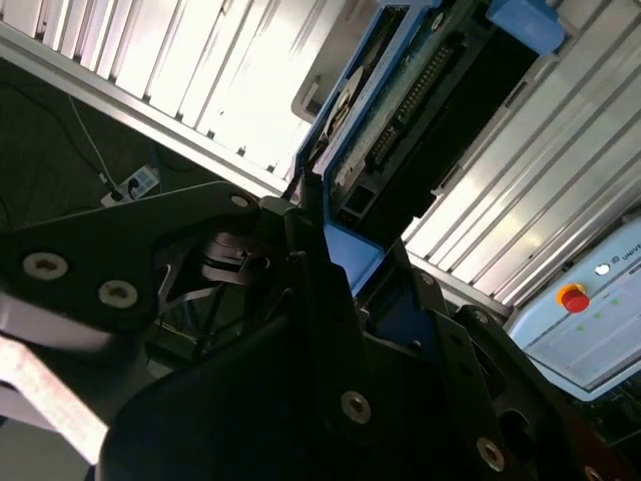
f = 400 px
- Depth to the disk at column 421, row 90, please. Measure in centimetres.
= 11.3
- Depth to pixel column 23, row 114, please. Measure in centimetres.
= 128.0
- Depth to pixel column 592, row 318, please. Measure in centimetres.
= 54.0
